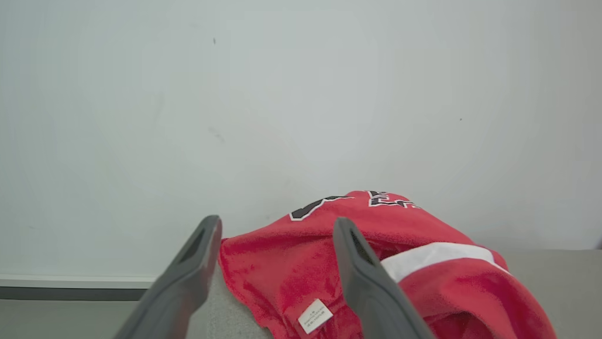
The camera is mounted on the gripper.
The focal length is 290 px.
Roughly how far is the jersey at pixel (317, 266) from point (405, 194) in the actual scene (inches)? I'd say 19.9 in.
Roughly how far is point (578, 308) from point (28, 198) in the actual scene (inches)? I'd say 34.9 in.
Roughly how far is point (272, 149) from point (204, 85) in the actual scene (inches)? I'd say 6.8 in.
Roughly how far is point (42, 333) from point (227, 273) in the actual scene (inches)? I'd say 20.6 in.
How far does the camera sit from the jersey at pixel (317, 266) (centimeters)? The jersey at pixel (317, 266) sits about 26.3 cm away.
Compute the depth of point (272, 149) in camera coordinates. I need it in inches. 23.3 in, roughly.
